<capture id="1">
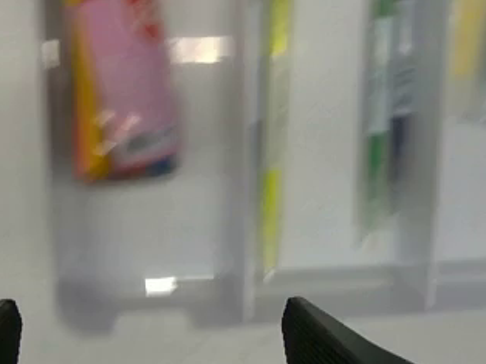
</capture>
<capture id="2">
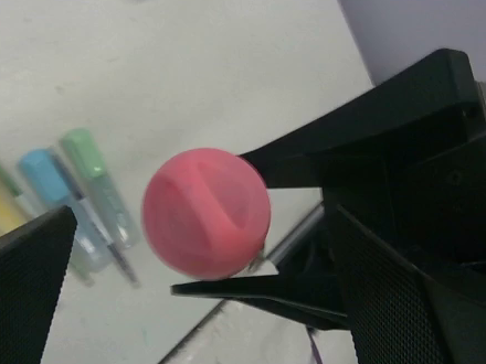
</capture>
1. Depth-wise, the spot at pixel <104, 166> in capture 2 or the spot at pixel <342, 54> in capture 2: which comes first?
the spot at pixel <104, 166> in capture 2
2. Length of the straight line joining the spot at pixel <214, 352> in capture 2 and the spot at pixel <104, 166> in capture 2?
0.223 metres
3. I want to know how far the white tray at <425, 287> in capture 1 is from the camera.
0.303 metres
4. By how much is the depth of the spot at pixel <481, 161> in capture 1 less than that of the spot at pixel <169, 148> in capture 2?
0.143 metres
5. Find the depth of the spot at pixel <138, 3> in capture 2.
0.429 metres
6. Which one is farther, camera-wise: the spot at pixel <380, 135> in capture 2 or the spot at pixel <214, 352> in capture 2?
the spot at pixel <214, 352> in capture 2
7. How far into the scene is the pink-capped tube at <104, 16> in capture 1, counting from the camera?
0.213 metres
